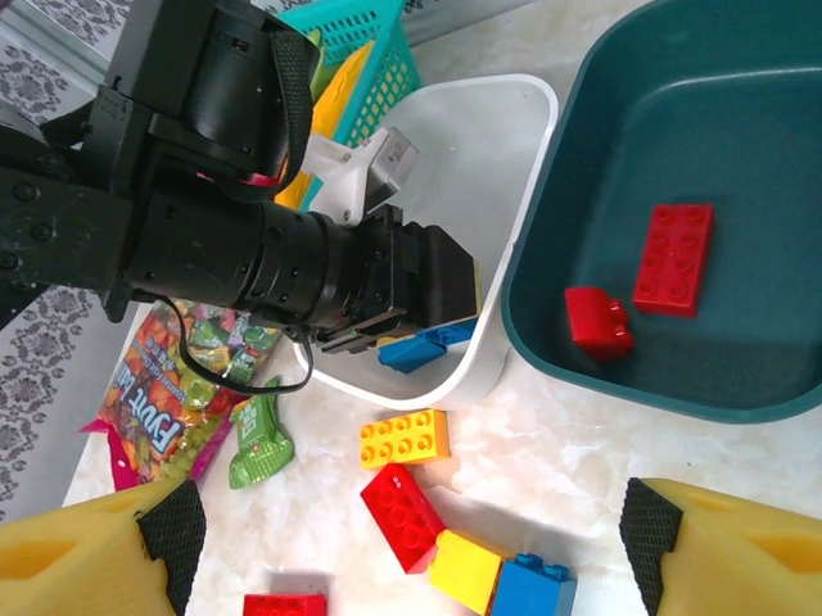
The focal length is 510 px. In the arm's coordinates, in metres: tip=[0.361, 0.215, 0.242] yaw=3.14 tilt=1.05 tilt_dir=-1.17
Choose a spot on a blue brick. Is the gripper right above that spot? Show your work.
Blue brick: pixel (532, 589)
Where the gripper would land: (658, 545)
Offset right in the image ≈ -0.059 m
Offset up in the image ≈ -0.020 m
Image right, in the arm's axes = (cos(yaw), sin(yaw)) = (cos(3.14), sin(3.14)) = (-1.000, 0.002)
Image up, in the arm's axes = (-sin(yaw), cos(yaw)) = (-0.002, -1.000)
Move = offset right × image right + offset up × image up = -0.059 × (-1.000, 0.002) + (-0.020) × (-0.002, -1.000) = (0.059, 0.020) m
Target = tip + move = (0.361, 0.215) + (0.059, 0.020) = (0.420, 0.235) m
Distance to move = √(0.059² + 0.020²) = 0.062 m
Lined up (within 0.02 m)? 0.062 ≥ 0.02, so no
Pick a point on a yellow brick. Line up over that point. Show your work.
Yellow brick: pixel (409, 439)
Where the gripper would land: (658, 545)
Offset right in the image ≈ -0.142 m
Offset up in the image ≈ 0.071 m
Image right, in the arm's axes = (cos(yaw), sin(yaw)) = (cos(3.14), sin(3.14)) = (-1.000, 0.002)
Image up, in the arm's axes = (-sin(yaw), cos(yaw)) = (-0.002, -1.000)
Move = offset right × image right + offset up × image up = -0.142 × (-1.000, 0.002) + 0.071 × (-0.002, -1.000) = (0.142, -0.071) m
Target = tip + move = (0.361, 0.215) + (0.142, -0.071) = (0.503, 0.144) m
Distance to move = √(0.142² + (-0.071)²) = 0.159 m
Lined up to begin with (within 0.02 m)? 0.159 ≥ 0.02, so no
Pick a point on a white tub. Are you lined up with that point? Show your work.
White tub: pixel (480, 131)
Where the gripper would land: (658, 545)
Offset right in the image ≈ -0.064 m
Offset up in the image ≈ 0.313 m
Image right, in the arm's axes = (cos(yaw), sin(yaw)) = (cos(3.14), sin(3.14)) = (-1.000, 0.002)
Image up, in the arm's axes = (-sin(yaw), cos(yaw)) = (-0.002, -1.000)
Move = offset right × image right + offset up × image up = -0.064 × (-1.000, 0.002) + 0.313 × (-0.002, -1.000) = (0.063, -0.313) m
Target = tip + move = (0.361, 0.215) + (0.063, -0.313) = (0.424, -0.098) m
Distance to move = √(0.063² + (-0.313)²) = 0.319 m
Lined up (within 0.02 m)? 0.319 ≥ 0.02, so no
